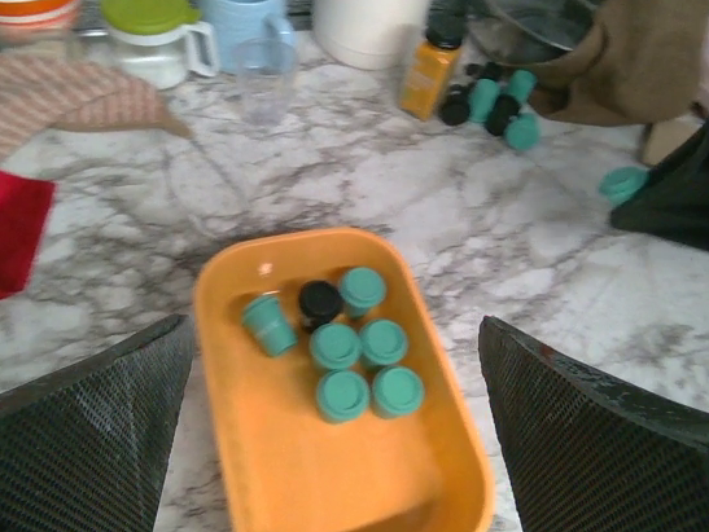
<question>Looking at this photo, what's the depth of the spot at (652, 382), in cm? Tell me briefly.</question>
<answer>The spot at (652, 382) lies at roughly 46.1cm from the camera.</answer>
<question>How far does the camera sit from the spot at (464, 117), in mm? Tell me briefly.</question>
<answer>The spot at (464, 117) is at a depth of 578mm.</answer>
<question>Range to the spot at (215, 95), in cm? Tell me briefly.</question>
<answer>The spot at (215, 95) appears at a camera distance of 54.9cm.</answer>
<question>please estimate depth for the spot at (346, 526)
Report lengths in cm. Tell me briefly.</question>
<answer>From where the picture was taken, the spot at (346, 526) is about 35.1cm away.</answer>
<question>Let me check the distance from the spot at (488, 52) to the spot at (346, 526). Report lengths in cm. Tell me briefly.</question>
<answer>The direct distance between the spot at (488, 52) and the spot at (346, 526) works out to 57.1cm.</answer>
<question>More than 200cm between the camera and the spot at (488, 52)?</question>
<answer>no</answer>
